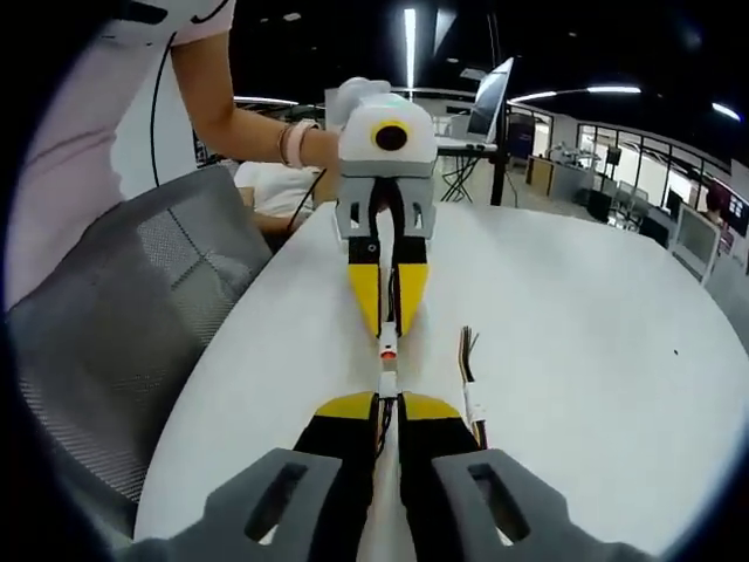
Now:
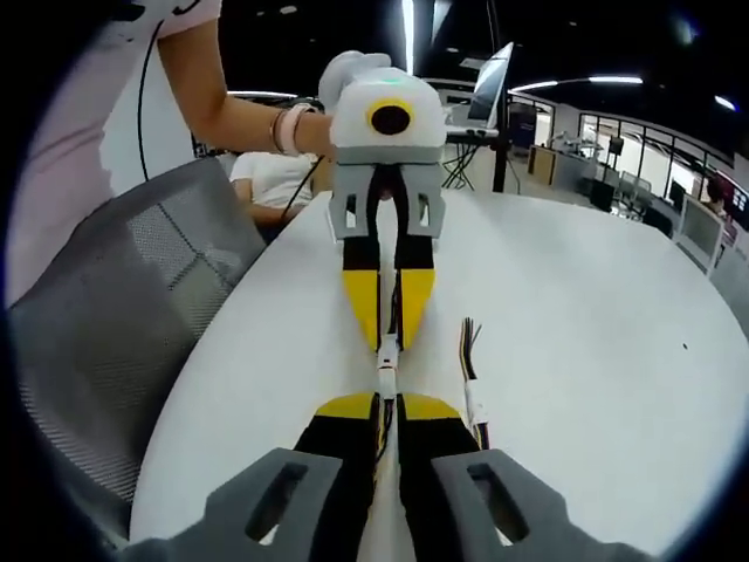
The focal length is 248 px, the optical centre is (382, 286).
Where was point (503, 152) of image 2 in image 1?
[502, 166]
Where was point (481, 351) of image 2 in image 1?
[480, 357]
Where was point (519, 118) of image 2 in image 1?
[517, 129]
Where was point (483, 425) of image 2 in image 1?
[481, 423]
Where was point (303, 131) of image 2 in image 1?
[308, 146]
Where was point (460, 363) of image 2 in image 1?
[459, 367]
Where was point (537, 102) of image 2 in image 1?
[536, 112]
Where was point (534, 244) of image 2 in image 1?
[530, 254]
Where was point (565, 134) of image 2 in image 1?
[563, 144]
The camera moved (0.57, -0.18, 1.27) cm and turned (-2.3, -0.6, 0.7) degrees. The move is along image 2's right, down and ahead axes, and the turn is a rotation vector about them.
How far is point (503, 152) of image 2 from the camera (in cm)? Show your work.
In image 1: (502, 166)
Lens distortion: too large to triangulate
Estimated depth ≈ 58.3 cm
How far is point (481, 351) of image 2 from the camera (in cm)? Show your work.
In image 1: (480, 357)
Lens distortion: too large to triangulate
Estimated depth ≈ 18.6 cm
